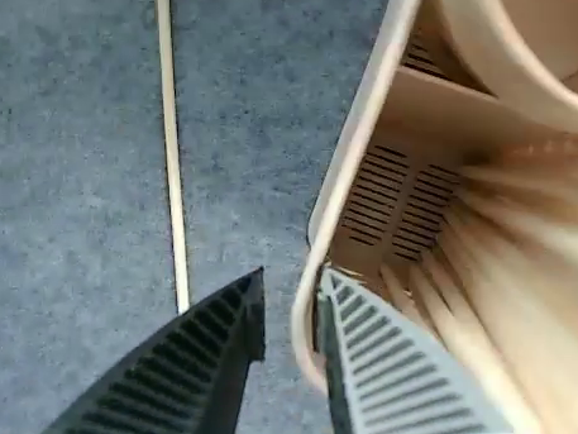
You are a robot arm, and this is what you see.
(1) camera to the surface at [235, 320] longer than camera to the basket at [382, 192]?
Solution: no
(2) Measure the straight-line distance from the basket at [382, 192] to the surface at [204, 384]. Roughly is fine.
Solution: Close to 208mm.
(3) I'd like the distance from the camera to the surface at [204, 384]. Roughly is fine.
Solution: That's 98mm.
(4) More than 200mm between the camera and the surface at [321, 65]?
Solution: yes
